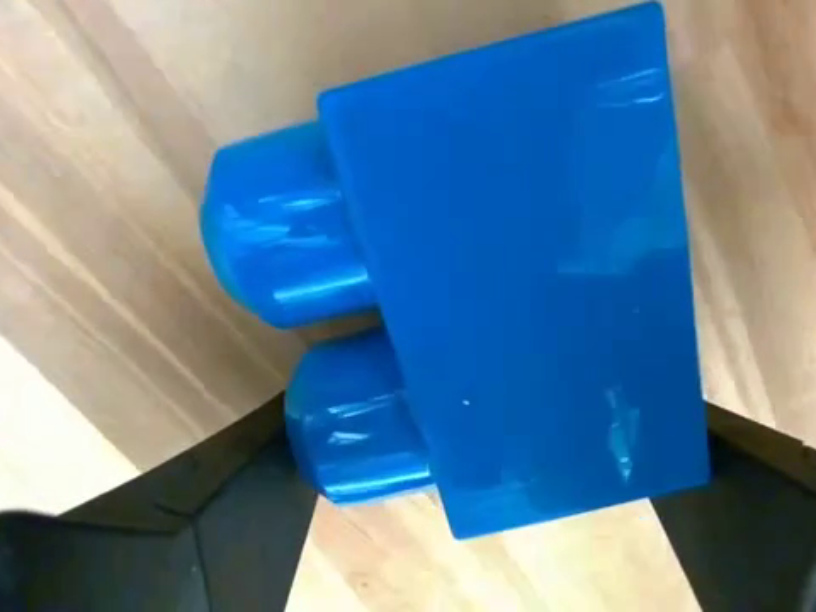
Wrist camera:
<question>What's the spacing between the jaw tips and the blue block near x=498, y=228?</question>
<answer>0.053 m.</answer>
